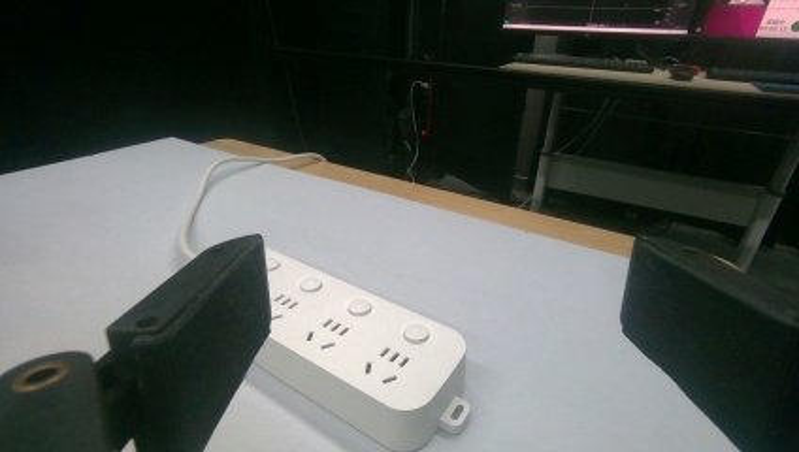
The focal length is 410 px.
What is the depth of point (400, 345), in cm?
23.1
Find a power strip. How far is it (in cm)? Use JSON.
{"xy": [368, 356], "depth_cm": 22.3}
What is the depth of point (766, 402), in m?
0.06
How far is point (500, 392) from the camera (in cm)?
24.4
